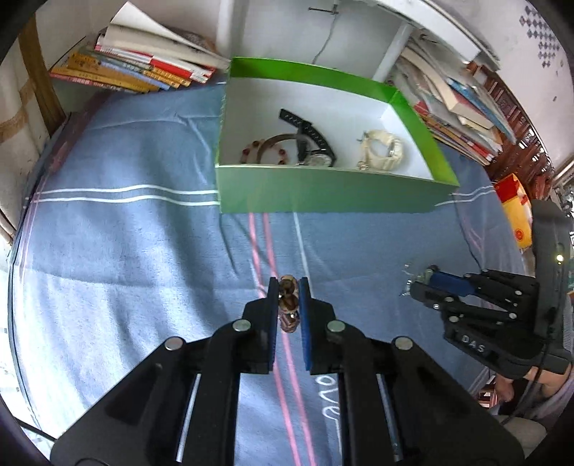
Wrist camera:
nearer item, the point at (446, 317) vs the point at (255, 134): the point at (446, 317)
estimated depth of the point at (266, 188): 18.3 centimeters
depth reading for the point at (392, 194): 21.6 centimeters
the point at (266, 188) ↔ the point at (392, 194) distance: 13.4 centimeters
